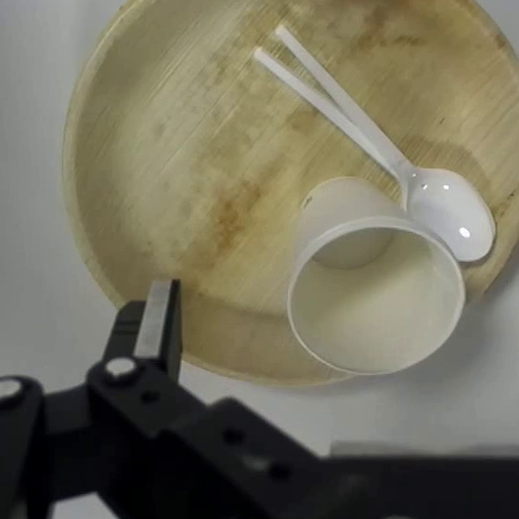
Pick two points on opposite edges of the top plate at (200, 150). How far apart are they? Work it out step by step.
Real size ≈ 24.2 cm
Edges: (92, 272), (497, 28)
Apparent size = √((497 − 92)² + (272 − 28)²) = 473 px
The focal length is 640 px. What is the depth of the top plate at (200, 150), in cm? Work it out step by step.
Distance from the camera = focal length × real size / apparent size = 640 × 24.2 / 473 = 32.7 cm
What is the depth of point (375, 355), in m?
0.309
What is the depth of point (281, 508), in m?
0.077
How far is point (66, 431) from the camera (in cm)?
10.9
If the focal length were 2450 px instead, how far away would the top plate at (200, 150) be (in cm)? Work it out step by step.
Distance from the camera = focal length × real size / apparent size = 2450 × 24.2 / 473 = 125.3 cm
